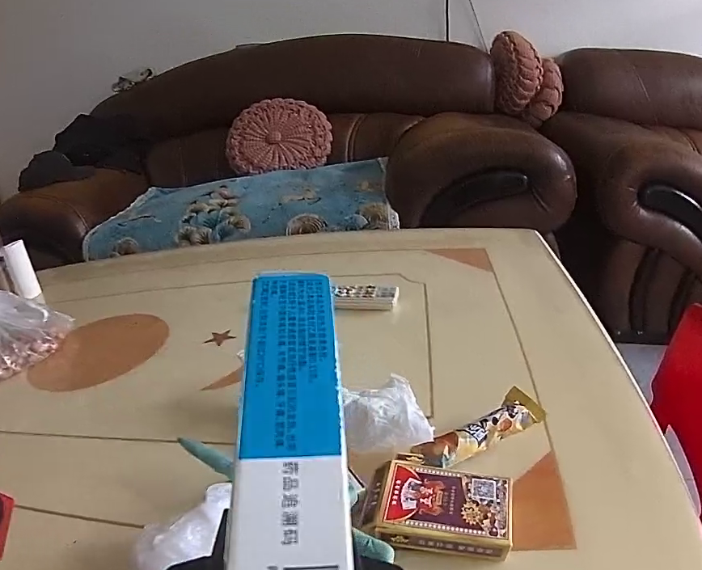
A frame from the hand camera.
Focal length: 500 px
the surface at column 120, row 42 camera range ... 6.6 feet
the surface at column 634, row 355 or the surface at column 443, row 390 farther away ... the surface at column 634, row 355
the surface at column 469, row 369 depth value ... 1.6 feet
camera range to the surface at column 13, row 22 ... 6.5 feet
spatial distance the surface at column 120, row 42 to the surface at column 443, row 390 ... 7.6 feet
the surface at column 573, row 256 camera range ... 4.8 feet
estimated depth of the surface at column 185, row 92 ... 6.0 feet
